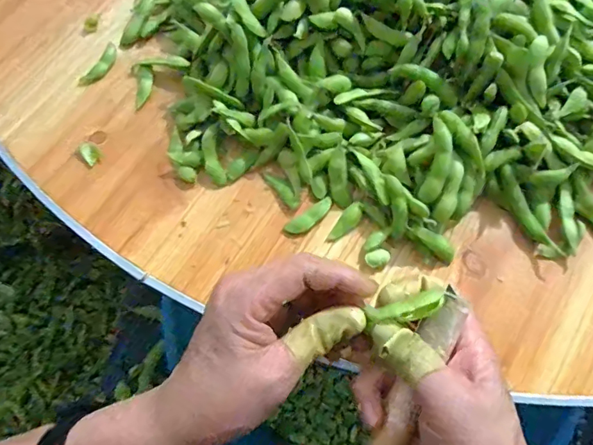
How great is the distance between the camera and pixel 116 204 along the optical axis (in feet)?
1.21

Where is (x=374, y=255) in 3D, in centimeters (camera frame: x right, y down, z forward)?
(5.4, 2.3, 33.1)

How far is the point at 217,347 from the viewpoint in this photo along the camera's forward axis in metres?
0.25

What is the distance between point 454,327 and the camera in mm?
252

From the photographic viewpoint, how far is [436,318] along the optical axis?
259mm

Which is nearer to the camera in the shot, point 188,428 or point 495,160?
point 188,428

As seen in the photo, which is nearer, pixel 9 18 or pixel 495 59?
pixel 495 59

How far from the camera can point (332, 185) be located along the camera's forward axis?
350 mm

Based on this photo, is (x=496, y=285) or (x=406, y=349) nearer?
(x=406, y=349)

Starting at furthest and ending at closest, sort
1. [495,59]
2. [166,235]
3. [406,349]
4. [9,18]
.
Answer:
1. [9,18]
2. [166,235]
3. [495,59]
4. [406,349]

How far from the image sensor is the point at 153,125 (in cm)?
39.1

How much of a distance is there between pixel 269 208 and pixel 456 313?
0.516 ft

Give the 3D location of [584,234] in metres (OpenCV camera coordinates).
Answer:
(0.205, 0.008, 0.328)

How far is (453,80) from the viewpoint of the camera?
1.089 ft

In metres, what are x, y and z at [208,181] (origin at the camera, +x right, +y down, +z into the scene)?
(-0.066, -0.032, 0.365)

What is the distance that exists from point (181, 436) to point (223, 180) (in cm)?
18.2

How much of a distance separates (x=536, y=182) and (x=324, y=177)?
152 mm

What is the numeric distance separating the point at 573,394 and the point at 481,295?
80 mm

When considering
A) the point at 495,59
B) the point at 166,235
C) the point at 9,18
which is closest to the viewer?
the point at 495,59

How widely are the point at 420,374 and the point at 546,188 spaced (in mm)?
181

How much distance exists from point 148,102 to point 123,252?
126 millimetres

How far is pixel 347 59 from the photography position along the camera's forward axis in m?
0.37

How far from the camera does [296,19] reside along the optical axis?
35.7 centimetres
